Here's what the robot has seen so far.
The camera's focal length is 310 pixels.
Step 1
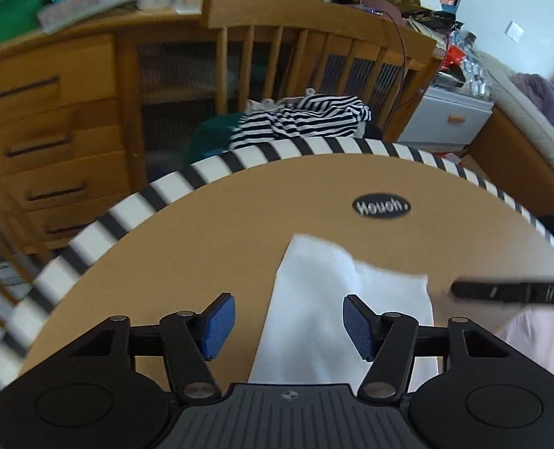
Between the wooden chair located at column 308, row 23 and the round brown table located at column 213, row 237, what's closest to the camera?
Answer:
the round brown table
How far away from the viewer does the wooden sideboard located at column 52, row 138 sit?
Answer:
48.2 cm
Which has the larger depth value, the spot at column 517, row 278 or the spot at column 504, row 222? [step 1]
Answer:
the spot at column 504, row 222
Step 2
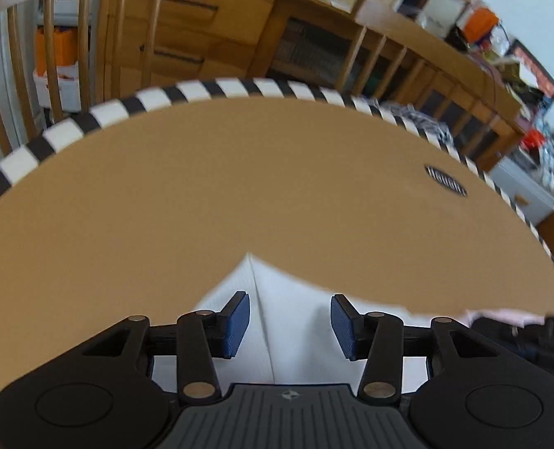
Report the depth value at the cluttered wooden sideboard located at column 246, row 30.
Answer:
56.4 cm
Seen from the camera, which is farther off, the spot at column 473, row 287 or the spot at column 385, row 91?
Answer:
the spot at column 385, row 91
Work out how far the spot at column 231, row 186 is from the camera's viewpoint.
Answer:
21.8 cm
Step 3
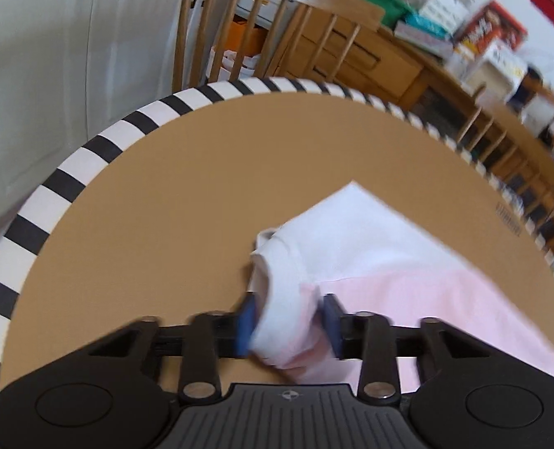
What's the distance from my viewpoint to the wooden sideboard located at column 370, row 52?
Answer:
74.1 cm
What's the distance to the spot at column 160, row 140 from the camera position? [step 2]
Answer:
22.1 cm
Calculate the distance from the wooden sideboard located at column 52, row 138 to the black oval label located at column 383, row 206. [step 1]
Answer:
60.6 cm
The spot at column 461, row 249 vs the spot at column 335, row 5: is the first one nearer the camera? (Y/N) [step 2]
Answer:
Y
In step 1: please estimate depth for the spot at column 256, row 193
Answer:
28.7 cm
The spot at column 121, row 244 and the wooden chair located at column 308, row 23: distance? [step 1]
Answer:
47.1 cm
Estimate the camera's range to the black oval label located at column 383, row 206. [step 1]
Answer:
31.7 cm
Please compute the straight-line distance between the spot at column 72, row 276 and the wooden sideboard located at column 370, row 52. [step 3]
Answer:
87.0 cm
